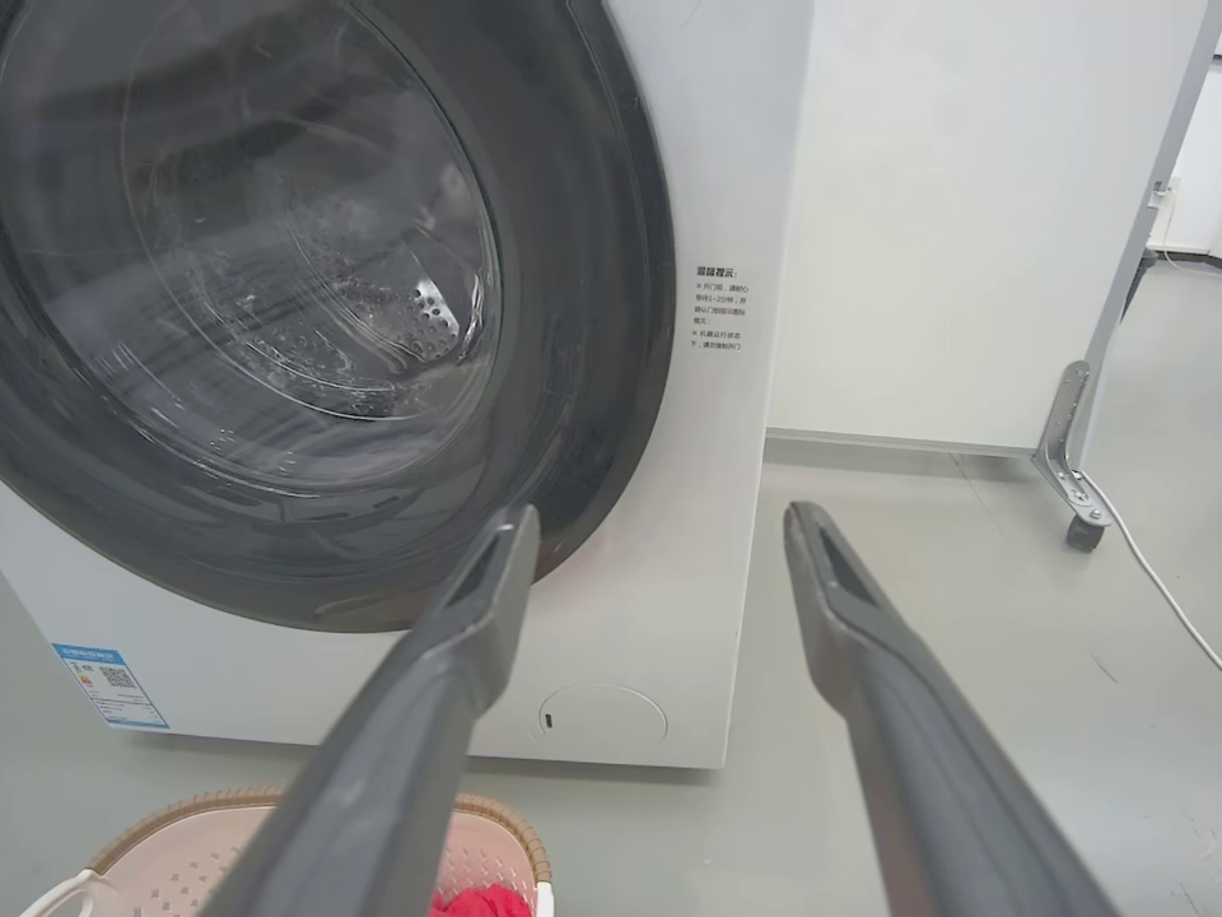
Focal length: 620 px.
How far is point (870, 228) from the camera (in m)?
0.913
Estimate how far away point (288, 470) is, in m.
0.446
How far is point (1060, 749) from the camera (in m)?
0.660
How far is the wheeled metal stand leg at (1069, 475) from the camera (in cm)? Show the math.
Actual size ~ 27.4 cm
Opposite edges: (1058, 388), (1079, 549)
Size in pixels = sqrt((1079 - 1058)**2 + (549 - 388)**2) = 162 px
Depth = focal length * actual size / size in pixels = 620 * 27.4 / 162 = 104.9 cm
